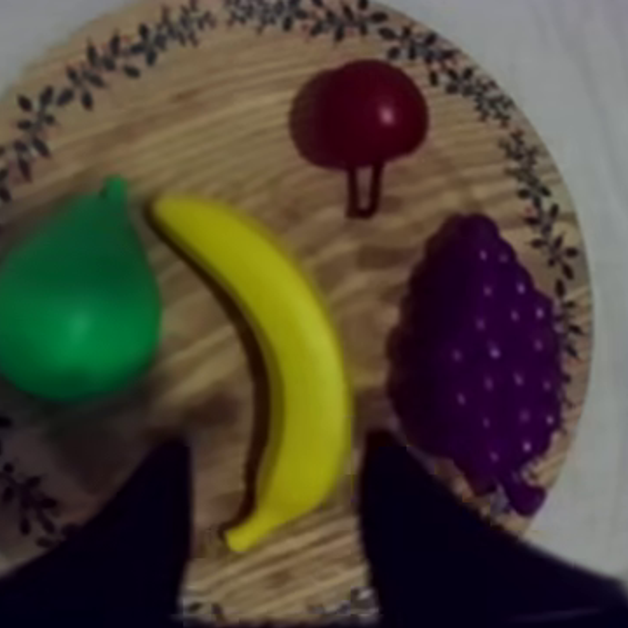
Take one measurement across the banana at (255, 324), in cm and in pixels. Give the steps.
Actual size ~ 13.1 cm
Endpoints: (229, 207), (299, 515)
Size in pixels = sqrt((299 - 229)**2 + (515 - 207)**2) = 316 px
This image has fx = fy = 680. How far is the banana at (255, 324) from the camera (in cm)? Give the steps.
Depth = focal length * actual size / size in pixels = 680 * 13.1 / 316 = 28.2 cm
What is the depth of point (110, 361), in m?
0.24
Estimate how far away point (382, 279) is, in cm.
31.2
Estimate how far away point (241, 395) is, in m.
0.30
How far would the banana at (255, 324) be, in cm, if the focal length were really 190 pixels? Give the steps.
Depth = focal length * actual size / size in pixels = 190 * 13.1 / 316 = 7.9 cm
